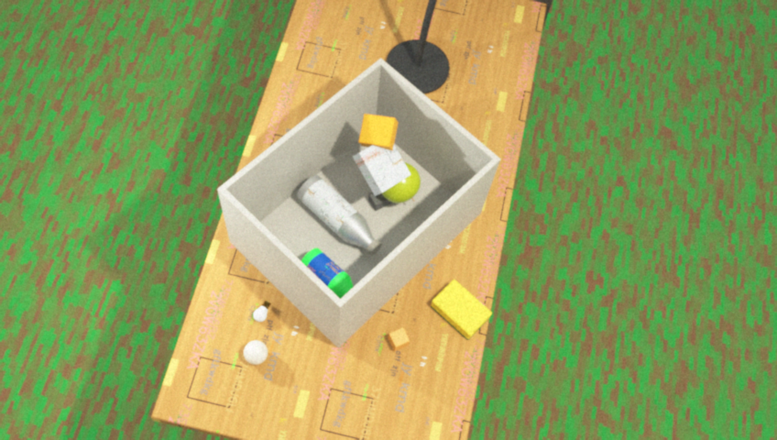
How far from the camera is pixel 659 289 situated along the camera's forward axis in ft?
7.751

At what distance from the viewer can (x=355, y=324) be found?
157.9 cm

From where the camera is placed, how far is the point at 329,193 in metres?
1.676

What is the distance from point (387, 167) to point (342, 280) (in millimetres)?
225

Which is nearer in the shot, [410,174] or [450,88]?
[410,174]

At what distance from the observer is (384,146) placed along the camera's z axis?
1.581 m

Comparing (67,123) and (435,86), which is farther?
(67,123)

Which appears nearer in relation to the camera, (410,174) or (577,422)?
(410,174)

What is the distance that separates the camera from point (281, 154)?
156.5cm

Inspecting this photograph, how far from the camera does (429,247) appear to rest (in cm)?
160.2

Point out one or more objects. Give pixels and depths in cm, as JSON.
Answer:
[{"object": "bulb", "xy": [262, 312], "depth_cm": 160.4}]

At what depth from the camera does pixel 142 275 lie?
89.79 inches

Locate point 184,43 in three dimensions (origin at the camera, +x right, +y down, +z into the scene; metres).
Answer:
(-0.612, -0.529, 2.609)

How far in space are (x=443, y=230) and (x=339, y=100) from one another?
0.305 meters

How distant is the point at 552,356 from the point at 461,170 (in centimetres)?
79.8

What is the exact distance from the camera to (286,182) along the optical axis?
5.478ft

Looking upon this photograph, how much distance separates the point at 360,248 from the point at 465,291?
22.1cm

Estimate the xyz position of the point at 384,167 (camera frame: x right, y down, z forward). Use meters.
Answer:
(-0.008, -0.097, 1.597)
